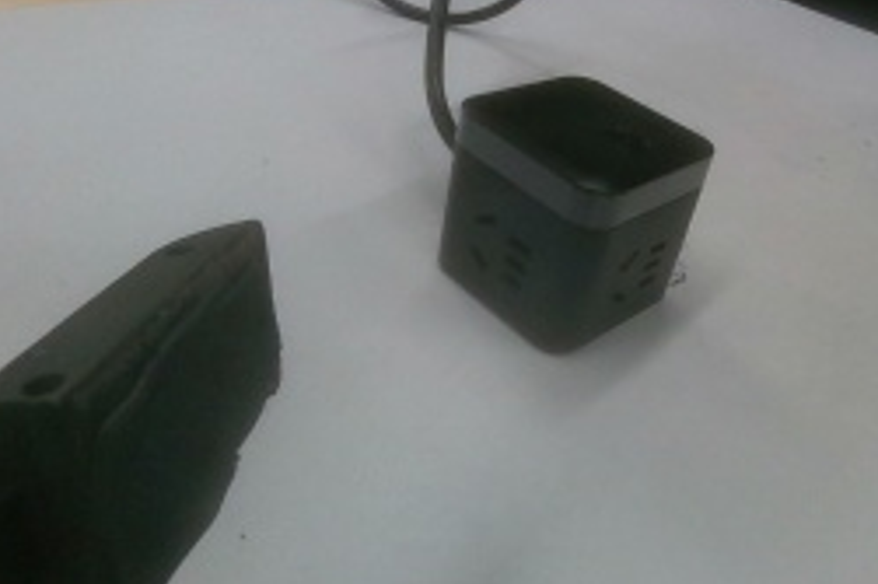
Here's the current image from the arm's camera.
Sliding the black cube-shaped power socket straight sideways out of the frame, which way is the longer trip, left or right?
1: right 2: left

2

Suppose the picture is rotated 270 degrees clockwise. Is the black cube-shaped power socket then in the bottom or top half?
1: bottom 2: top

2

